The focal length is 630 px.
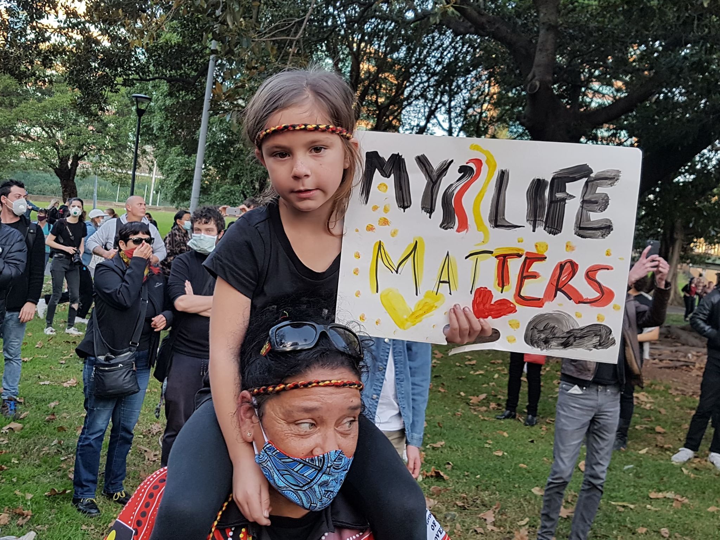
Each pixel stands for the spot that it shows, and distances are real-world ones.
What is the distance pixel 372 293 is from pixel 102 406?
11.7 feet

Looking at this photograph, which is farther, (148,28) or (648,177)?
(648,177)

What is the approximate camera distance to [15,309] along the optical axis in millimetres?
6477

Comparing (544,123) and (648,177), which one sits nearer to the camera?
(544,123)

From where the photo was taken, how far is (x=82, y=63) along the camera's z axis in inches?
535

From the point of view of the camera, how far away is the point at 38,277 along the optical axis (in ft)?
21.4

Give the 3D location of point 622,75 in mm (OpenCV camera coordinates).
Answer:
(4794, -3561, 11469)

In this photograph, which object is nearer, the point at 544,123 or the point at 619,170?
the point at 619,170

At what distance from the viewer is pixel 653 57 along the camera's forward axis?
1051cm

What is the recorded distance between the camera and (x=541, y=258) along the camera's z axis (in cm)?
222

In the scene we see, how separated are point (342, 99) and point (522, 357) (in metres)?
7.42

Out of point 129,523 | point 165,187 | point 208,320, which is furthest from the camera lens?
point 165,187

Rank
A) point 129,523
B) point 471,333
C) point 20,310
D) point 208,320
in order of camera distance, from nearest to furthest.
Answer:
point 129,523
point 471,333
point 208,320
point 20,310

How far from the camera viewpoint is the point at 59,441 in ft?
20.4

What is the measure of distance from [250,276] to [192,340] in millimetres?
3177

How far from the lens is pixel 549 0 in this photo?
9273 millimetres

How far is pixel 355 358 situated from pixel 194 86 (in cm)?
1551

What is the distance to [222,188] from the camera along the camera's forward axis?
3155cm

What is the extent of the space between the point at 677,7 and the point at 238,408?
9.89 metres

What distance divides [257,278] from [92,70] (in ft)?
45.0

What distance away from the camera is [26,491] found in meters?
5.06

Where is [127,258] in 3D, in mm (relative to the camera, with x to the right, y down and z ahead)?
(-1865, -95, 5043)

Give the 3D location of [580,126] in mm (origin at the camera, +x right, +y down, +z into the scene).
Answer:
(3801, -2479, 10836)
